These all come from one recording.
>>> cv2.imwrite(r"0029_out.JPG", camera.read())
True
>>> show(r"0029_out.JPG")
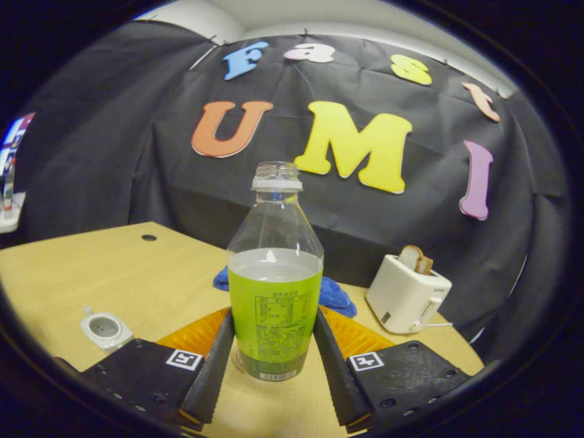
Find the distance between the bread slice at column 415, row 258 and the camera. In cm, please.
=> Its depth is about 40.1 centimeters.
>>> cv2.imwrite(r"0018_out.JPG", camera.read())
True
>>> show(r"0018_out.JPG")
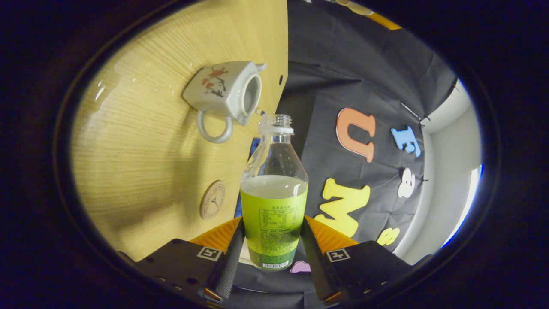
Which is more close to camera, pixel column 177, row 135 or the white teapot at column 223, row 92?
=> The white teapot at column 223, row 92.
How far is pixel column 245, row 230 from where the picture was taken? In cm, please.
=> Depth: 11.8 centimeters.
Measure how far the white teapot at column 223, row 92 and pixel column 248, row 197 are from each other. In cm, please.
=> Looks like 10.1 centimeters.
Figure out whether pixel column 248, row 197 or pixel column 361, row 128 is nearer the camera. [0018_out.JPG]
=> pixel column 248, row 197
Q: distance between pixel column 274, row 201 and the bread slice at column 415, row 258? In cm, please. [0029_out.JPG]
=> Roughly 44.4 centimeters in a straight line.
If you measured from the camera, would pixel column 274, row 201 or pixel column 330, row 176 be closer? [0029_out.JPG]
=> The nearer one is pixel column 274, row 201.
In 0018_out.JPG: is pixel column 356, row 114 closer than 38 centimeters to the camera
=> no
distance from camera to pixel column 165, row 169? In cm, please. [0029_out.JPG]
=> 70.8 centimeters, roughly.
